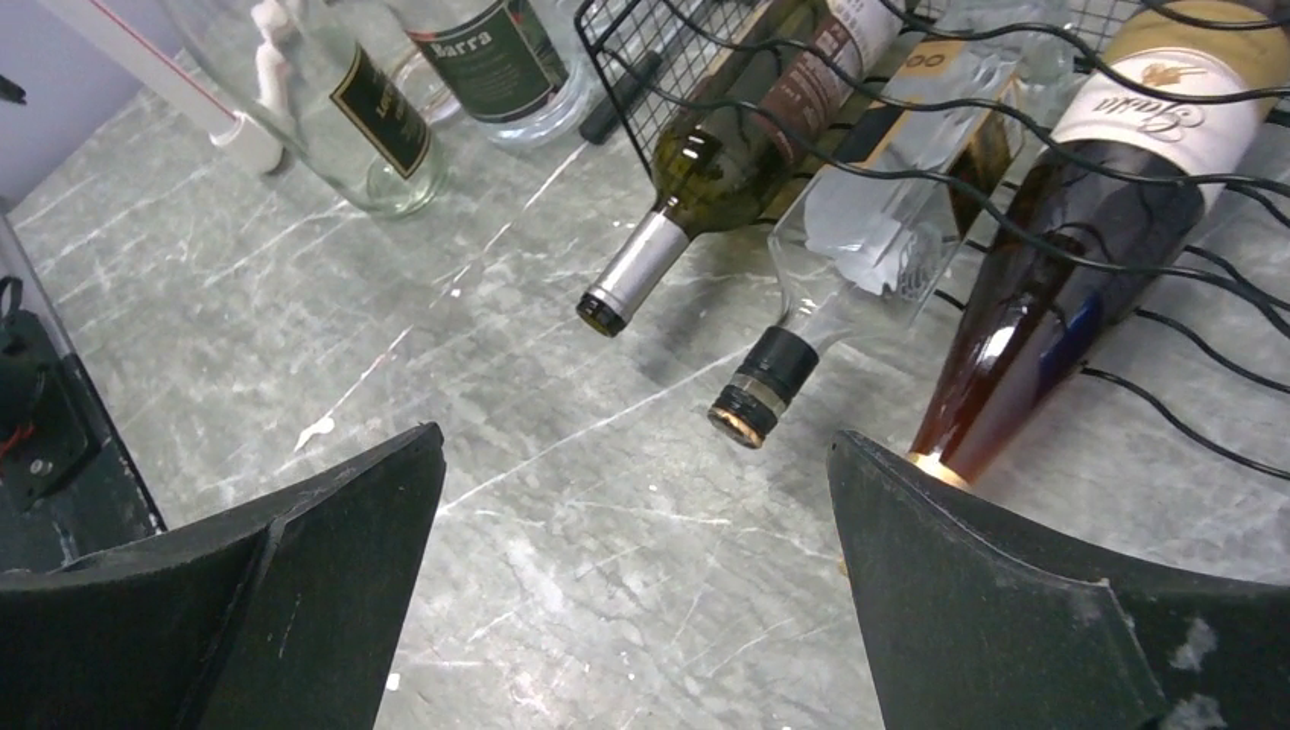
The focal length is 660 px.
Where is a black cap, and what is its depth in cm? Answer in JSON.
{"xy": [598, 312], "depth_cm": 34.8}
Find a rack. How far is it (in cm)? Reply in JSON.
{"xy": [624, 29], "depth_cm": 50.8}
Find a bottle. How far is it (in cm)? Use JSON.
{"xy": [1045, 303], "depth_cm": 28.7}
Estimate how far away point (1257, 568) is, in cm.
27.8
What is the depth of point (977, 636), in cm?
8.0
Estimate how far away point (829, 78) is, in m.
0.358
